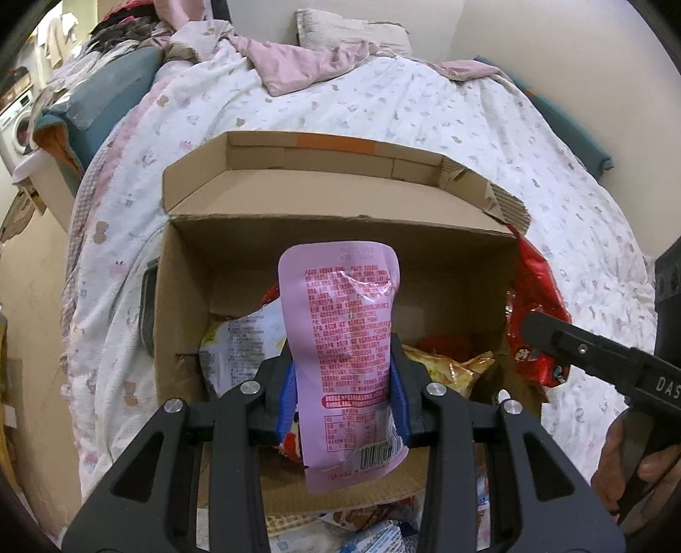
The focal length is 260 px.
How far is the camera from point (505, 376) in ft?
0.676

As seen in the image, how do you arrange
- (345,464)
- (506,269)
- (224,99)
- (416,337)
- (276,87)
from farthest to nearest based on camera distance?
(276,87) → (224,99) → (416,337) → (506,269) → (345,464)

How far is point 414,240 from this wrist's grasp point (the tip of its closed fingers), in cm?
10.2

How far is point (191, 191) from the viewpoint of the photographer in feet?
0.565

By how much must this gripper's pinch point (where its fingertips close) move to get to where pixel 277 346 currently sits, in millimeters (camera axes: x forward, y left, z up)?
(29, 41, -12)

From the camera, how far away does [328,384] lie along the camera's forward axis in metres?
0.092

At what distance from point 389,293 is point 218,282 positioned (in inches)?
7.30

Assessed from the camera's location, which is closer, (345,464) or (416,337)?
(345,464)

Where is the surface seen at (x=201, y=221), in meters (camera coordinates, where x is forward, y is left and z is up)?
(0.140, 0.085, 0.031)

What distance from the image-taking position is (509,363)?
8.00 inches

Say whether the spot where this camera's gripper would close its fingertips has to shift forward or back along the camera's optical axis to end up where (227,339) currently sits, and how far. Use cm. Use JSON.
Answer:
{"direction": "forward", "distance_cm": 3.8}

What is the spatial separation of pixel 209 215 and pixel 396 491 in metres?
0.212

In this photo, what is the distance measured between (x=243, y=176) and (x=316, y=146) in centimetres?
10.2

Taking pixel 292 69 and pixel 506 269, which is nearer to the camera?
pixel 506 269

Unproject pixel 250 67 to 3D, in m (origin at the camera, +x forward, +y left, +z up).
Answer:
(0.500, 0.241, 0.539)

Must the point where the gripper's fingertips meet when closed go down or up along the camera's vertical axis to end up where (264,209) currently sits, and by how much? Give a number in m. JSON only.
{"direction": "up", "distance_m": 0.074}

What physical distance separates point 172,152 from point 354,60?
0.611 meters

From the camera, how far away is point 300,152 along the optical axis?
29.1cm

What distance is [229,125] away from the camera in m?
0.381

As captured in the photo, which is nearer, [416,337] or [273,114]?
[416,337]

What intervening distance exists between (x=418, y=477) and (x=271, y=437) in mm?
145

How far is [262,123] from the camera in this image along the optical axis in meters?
0.406

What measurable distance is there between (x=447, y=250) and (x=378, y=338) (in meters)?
0.151

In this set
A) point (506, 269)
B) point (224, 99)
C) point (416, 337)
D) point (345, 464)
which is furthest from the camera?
point (224, 99)

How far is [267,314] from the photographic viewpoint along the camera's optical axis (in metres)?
0.165

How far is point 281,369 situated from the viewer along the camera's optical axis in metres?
0.088

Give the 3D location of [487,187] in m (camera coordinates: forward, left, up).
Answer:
(0.246, -0.160, 0.094)
